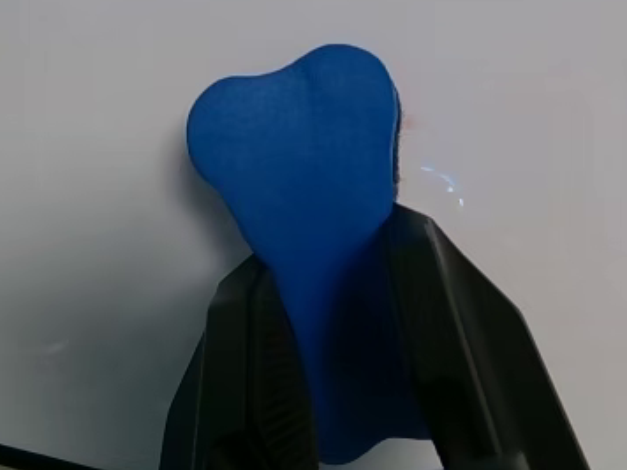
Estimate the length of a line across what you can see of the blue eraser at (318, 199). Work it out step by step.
Actual size ≈ 7.2 cm
Endpoints: (275, 71), (397, 435)
Apparent size = √((397 − 275)² + (435 − 71)²) = 384 px
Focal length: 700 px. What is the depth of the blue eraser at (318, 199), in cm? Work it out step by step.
Depth = focal length × actual size / apparent size = 700 × 7.2 / 384 = 13.1 cm
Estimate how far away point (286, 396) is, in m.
0.105
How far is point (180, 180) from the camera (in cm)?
16.2
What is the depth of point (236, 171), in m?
0.126
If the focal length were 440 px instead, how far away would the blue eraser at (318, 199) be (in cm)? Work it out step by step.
Depth = focal length × actual size / apparent size = 440 × 7.2 / 384 = 8.2 cm
